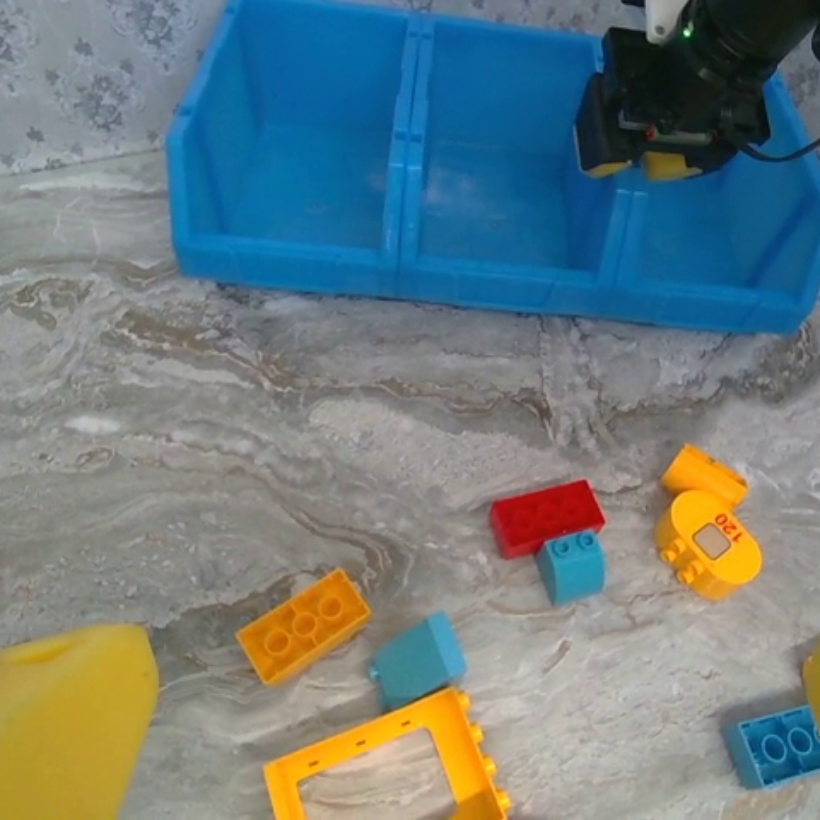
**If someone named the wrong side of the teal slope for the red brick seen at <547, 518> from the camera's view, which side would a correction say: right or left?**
Right.

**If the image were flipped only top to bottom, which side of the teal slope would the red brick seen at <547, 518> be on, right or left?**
Right.

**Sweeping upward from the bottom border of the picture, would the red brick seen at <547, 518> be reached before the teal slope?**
No.

